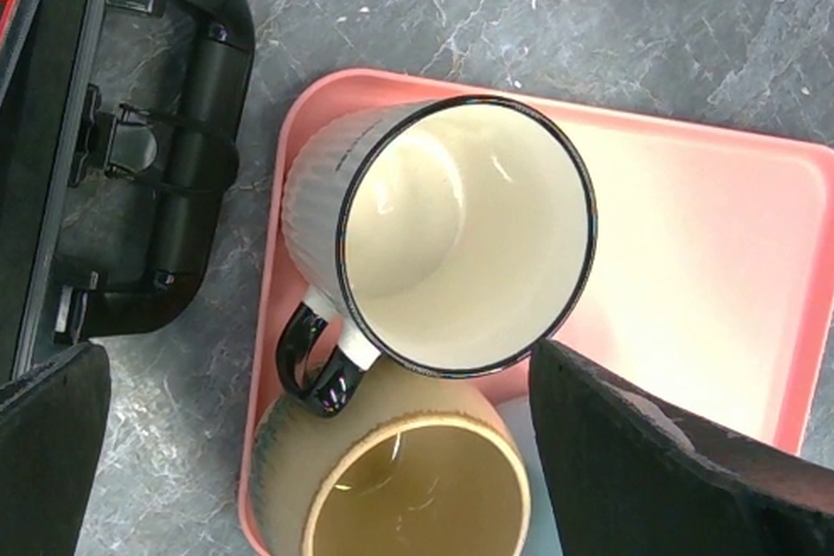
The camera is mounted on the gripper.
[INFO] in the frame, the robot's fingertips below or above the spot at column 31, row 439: above
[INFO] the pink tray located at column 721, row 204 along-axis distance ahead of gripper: 0.174 m
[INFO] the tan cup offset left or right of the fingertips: right by 0.030 m
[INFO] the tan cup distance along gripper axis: 0.041 m
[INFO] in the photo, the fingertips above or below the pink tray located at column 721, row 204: below
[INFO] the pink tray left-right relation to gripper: right
